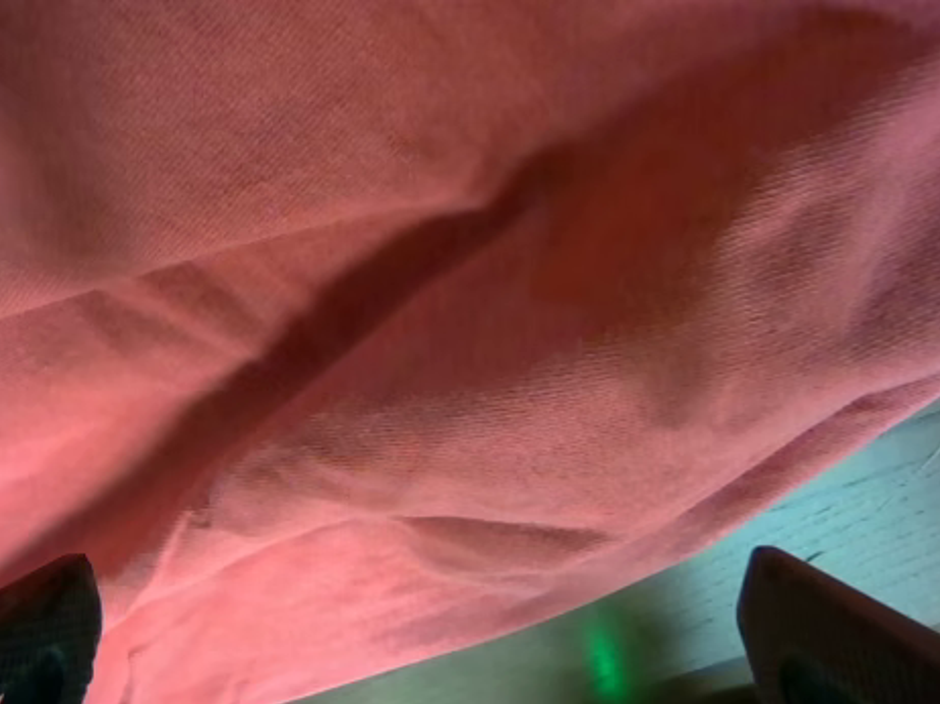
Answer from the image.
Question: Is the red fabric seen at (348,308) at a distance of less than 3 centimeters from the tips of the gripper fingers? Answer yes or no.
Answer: no

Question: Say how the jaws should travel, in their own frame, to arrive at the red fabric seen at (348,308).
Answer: 1.3 centimeters left / 2.5 centimeters up / 5.7 centimeters forward

